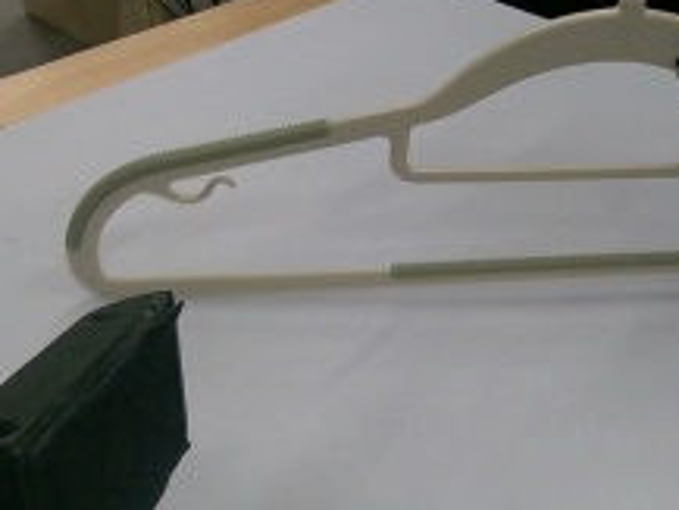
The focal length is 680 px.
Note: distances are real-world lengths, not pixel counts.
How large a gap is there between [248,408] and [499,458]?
0.10 metres

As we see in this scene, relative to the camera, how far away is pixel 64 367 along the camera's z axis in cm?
7.7

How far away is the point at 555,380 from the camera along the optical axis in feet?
0.90

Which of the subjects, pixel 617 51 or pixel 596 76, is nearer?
pixel 617 51

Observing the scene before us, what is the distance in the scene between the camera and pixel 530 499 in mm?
232

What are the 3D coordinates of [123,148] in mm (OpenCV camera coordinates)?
(-119, -59, 392)

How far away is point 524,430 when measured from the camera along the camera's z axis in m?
0.25

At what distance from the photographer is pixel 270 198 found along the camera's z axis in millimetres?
361

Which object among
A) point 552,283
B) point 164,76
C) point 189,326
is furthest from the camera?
point 164,76

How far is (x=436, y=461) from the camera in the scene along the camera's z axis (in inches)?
9.58

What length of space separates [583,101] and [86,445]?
17.51 inches

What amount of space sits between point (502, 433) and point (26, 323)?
0.20 meters

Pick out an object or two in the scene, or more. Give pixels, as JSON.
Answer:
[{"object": "hanger", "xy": [539, 267]}]

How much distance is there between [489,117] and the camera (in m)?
0.43

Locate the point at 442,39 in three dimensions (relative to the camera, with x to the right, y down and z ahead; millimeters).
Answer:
(79, -164, 519)

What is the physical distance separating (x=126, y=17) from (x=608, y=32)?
5.420 ft

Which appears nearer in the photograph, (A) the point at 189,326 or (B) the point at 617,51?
(B) the point at 617,51

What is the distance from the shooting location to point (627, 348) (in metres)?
0.29
